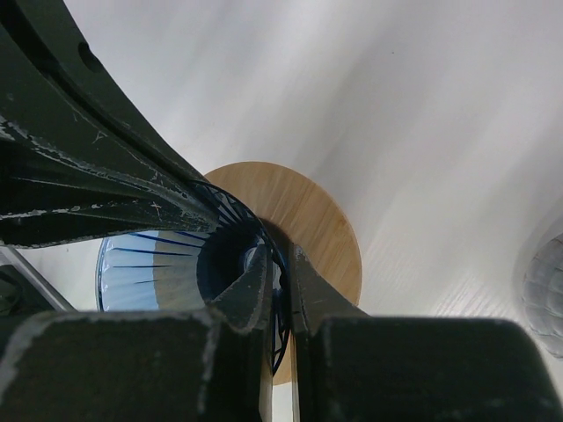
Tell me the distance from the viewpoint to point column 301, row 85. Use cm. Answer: Approximately 31.7cm
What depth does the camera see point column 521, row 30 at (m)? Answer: Approximately 0.263m
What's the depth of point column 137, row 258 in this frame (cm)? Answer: Approximately 17.1cm
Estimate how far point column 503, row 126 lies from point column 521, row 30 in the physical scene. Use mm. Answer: Approximately 75mm
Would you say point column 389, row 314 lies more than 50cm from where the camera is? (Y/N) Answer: N
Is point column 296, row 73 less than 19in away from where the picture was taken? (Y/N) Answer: Y
